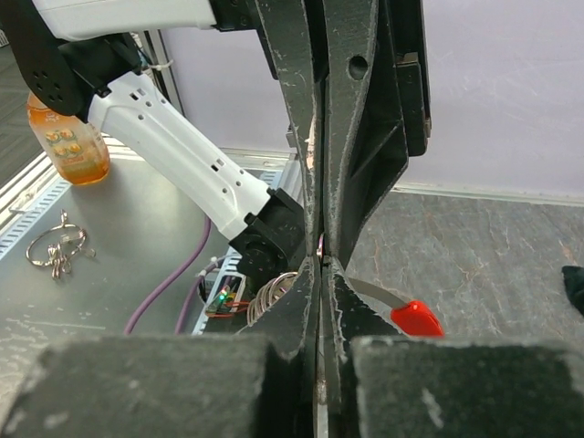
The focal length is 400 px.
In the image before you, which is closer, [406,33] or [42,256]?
[406,33]

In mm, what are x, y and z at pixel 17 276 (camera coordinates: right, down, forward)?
(-392, 82, 599)

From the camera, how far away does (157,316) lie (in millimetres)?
530

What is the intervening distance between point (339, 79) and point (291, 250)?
303mm

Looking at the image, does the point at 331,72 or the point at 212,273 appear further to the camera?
the point at 212,273

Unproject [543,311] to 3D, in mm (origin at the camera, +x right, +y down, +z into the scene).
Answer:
(327, 120, 482)

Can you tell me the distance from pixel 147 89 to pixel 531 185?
2.155 ft

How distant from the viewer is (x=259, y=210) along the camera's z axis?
17.42 inches

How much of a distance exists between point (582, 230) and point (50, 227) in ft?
2.769

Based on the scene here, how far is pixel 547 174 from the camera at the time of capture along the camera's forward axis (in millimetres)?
670

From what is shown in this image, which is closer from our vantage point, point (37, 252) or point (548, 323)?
point (548, 323)

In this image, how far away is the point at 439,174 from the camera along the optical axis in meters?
0.722

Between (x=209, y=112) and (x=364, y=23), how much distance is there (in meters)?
0.638

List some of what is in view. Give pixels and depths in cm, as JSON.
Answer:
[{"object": "orange bottle", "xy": [69, 137], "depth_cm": 67.2}]

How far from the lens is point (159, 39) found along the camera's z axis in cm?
66.2

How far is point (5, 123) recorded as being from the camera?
2.546 metres

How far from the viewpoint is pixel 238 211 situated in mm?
433

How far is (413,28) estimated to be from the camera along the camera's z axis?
6.67 inches
